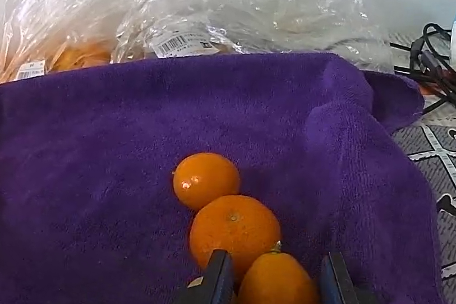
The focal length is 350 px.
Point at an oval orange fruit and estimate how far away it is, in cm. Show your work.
Location: (202, 178)
Opposite edges: (174, 191), (234, 165)
Apparent size = √((234 − 174)² + (191 − 165)²) = 65 px
Physical size ≈ 3.2 cm
Depth = focal length × physical size ÷ apparent size = 350 × 3.2 ÷ 65 = 17.2 cm
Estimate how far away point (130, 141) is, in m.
0.22
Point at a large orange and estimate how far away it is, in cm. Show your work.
Location: (236, 226)
Opposite edges: (199, 265), (262, 204)
Apparent size = √((262 − 199)² + (265 − 204)²) = 88 px
Physical size ≈ 3.7 cm
Depth = focal length × physical size ÷ apparent size = 350 × 3.7 ÷ 88 = 14.7 cm
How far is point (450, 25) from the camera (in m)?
0.39
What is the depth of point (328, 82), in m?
0.22
